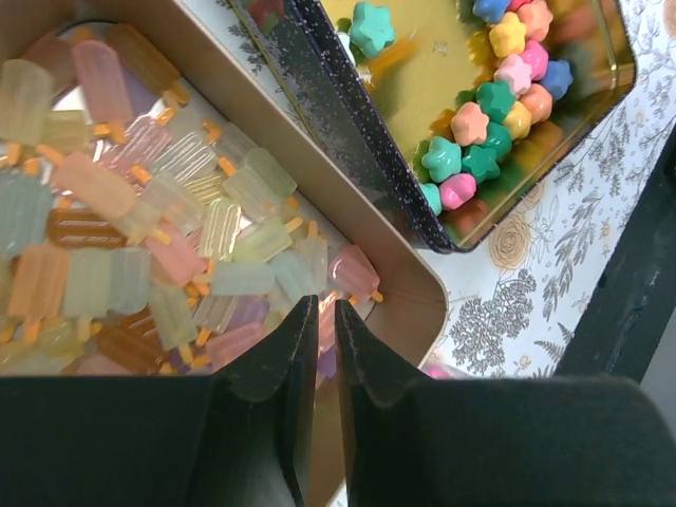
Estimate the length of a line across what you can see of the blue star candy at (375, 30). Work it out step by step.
Real size: about 2.1 cm
Edge pixels: (350, 30), (393, 30)
Size in pixels = 393 - 350 = 43 px
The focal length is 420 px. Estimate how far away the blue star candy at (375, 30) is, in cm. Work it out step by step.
Depth = focal length * real size / size in pixels = 420 * 2.1 / 43 = 20.5 cm
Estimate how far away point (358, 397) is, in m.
0.06
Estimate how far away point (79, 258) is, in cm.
15.6
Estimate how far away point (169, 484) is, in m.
0.03
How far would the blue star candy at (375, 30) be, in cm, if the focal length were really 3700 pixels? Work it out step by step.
Depth = focal length * real size / size in pixels = 3700 * 2.1 / 43 = 180.7 cm
